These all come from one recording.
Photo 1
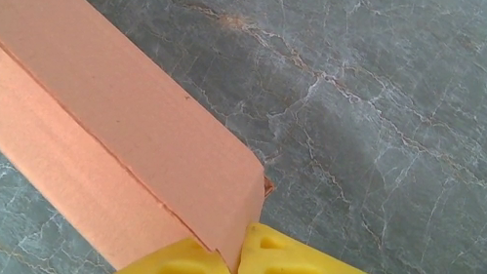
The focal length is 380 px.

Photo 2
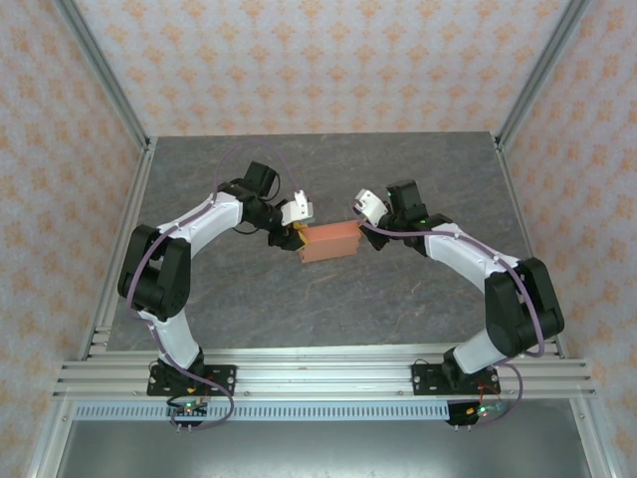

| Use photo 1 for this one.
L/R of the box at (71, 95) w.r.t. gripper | left |
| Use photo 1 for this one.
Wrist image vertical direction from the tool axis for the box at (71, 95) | up |
